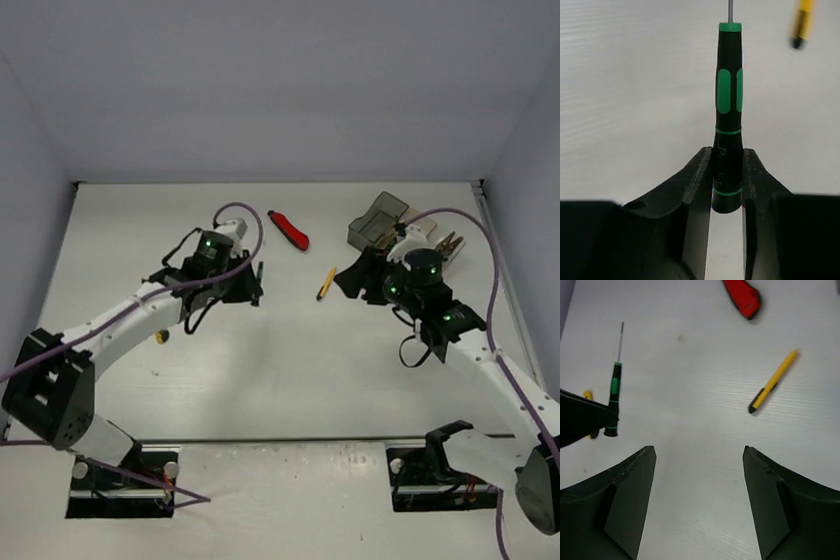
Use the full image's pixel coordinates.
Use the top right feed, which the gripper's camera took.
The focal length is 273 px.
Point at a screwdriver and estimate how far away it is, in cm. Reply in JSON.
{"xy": [728, 88], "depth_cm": 12.2}
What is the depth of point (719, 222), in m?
0.280
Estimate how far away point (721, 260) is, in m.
0.287
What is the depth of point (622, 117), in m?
0.228
